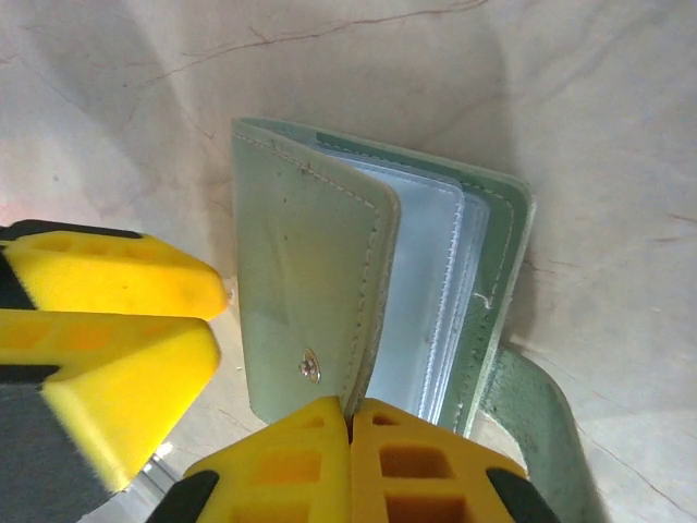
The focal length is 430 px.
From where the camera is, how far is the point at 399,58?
95 mm

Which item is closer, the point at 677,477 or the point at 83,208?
the point at 677,477

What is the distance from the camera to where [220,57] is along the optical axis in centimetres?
12.7

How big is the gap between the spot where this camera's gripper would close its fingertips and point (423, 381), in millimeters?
25

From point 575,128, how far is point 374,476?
2.81 inches

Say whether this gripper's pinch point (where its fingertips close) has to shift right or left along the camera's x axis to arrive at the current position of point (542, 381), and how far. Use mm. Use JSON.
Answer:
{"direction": "right", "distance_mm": 44}

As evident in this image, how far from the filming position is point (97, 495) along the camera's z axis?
9.7cm

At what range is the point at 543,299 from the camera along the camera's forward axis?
3.73 inches

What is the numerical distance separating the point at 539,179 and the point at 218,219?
109 millimetres

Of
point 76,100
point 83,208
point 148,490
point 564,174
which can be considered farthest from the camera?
point 148,490

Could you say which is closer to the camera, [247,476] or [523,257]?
[247,476]

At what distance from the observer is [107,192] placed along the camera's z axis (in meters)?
0.197

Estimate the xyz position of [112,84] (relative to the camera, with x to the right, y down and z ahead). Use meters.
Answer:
(-0.090, -0.069, 0.165)

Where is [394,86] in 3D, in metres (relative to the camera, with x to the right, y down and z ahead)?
(0.012, -0.041, 0.098)

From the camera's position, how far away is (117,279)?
0.433 feet

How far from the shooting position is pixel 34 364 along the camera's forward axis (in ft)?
0.283

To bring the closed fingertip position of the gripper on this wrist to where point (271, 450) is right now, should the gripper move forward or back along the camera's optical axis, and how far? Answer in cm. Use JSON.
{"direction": "back", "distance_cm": 2.2}

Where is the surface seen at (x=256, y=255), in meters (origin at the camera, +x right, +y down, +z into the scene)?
(-0.023, -0.002, 0.115)

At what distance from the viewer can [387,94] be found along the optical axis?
10.0cm

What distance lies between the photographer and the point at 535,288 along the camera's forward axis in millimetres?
95

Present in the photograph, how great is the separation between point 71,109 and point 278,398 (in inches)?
6.42

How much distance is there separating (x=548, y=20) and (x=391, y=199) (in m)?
0.044

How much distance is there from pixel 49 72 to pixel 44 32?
16mm

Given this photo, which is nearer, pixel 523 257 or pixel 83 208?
pixel 523 257

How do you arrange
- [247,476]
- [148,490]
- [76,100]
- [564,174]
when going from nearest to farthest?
1. [247,476]
2. [564,174]
3. [76,100]
4. [148,490]

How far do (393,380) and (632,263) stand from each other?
60 mm

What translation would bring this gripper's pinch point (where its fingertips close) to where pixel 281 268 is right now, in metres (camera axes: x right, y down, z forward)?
(-0.017, -0.034, 0.013)
